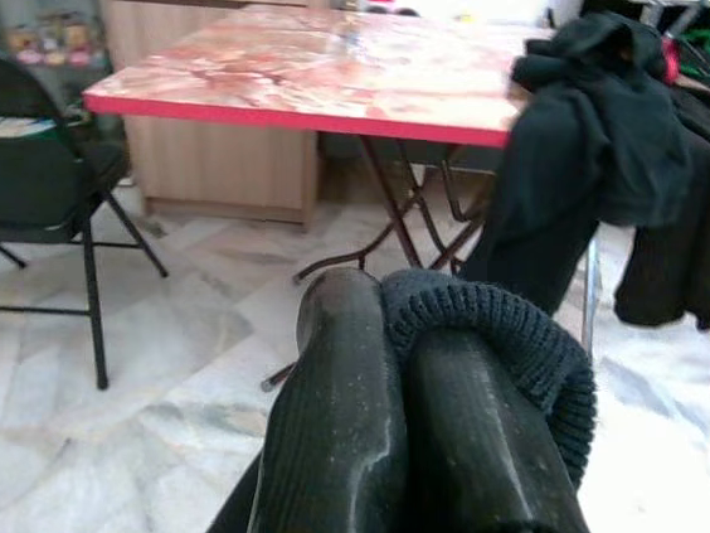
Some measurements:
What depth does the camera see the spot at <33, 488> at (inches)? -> 36.8 inches.
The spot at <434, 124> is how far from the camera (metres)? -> 0.557 metres.
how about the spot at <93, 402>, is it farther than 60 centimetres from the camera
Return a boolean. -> True
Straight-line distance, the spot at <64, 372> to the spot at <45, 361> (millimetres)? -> 70 millimetres.
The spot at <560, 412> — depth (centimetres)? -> 7.3 centimetres.
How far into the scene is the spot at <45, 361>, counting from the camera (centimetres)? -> 119.7 centimetres.
